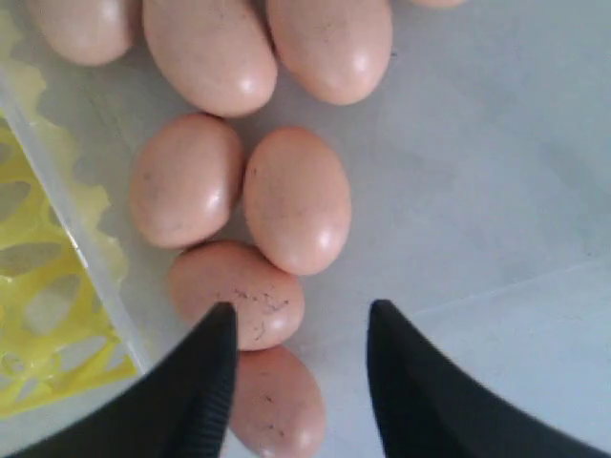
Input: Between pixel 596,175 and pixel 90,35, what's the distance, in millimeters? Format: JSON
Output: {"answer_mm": 208}
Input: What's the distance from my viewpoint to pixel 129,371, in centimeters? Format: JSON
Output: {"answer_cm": 23.9}
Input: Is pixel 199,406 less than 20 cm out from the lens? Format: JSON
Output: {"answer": true}
